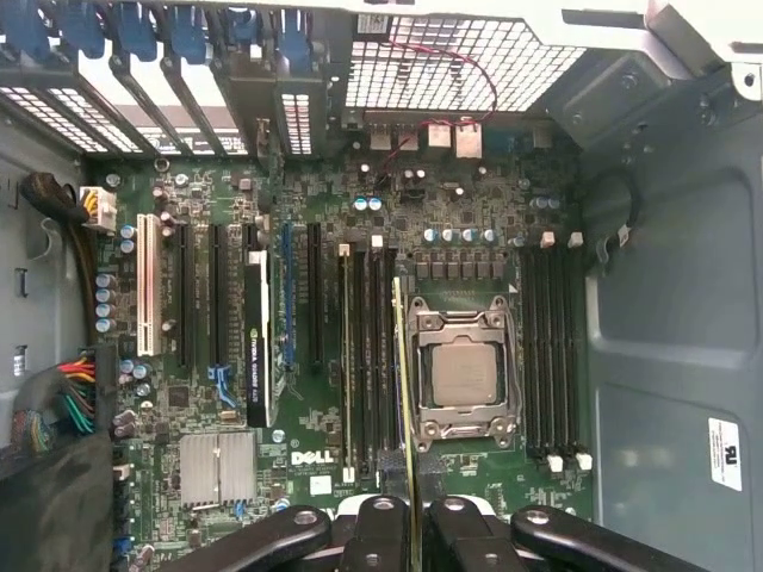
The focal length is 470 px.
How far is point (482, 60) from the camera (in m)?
0.228
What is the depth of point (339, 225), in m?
0.312
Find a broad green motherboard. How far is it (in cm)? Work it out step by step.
Location: (448, 227)
Endpoints: (121, 364), (580, 340)
Size in pixels = √((580 − 121)² + (364 − 340)²) = 460 px
Physical size ≈ 29.9 cm
Distance = focal length × physical size ÷ size in pixels = 470 × 29.9 ÷ 460 = 30.6 cm
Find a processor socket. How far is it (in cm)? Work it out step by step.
Location: (461, 350)
Endpoints: (459, 311), (469, 436)
Size in pixels = √((469 − 459)² + (436 − 311)²) = 125 px
Physical size ≈ 8.3 cm
Distance = focal length × physical size ÷ size in pixels = 470 × 8.3 ÷ 125 = 31.2 cm
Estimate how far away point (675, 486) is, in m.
0.251
